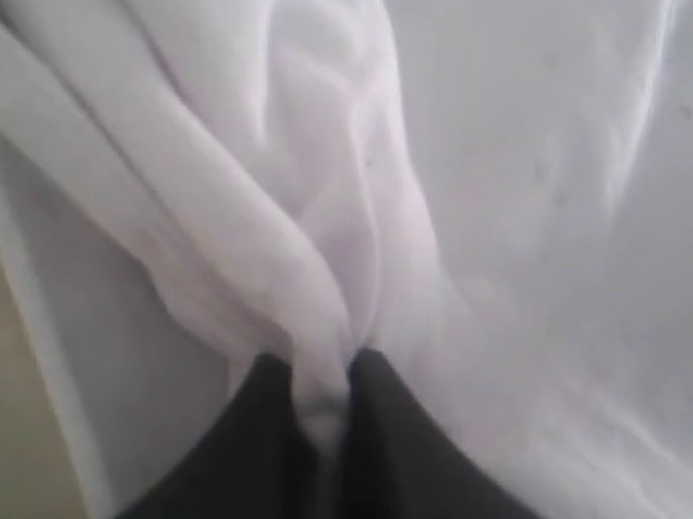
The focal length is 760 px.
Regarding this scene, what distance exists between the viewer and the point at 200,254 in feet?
0.414

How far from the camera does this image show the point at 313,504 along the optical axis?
107 mm

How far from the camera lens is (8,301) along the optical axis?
12.1 centimetres

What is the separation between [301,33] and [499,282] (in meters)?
0.071

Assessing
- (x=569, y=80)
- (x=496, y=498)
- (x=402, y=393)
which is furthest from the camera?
(x=569, y=80)

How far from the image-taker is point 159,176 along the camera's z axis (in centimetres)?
12.5

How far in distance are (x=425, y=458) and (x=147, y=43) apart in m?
0.086

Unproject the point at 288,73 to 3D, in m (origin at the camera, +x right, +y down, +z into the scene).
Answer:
(-0.011, -0.035, 0.143)

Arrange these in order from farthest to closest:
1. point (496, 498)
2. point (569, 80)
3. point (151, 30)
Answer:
1. point (569, 80)
2. point (151, 30)
3. point (496, 498)

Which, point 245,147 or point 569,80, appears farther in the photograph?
point 569,80

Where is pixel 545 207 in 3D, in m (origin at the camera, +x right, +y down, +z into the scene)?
(0.047, -0.013, 0.182)

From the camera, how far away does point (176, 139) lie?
12.6 centimetres

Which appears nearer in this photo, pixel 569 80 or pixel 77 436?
pixel 77 436

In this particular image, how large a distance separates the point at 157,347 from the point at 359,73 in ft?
0.221

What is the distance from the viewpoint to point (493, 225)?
173 millimetres

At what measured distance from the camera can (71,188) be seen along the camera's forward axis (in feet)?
0.398

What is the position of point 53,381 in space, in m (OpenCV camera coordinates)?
(-0.047, 0.019, 0.121)

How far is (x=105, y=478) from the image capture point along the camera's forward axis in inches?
4.88

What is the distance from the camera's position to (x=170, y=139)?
126mm

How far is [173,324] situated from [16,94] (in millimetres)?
45

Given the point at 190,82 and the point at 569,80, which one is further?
the point at 569,80

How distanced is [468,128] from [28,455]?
0.114 metres

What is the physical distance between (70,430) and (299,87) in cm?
7.3
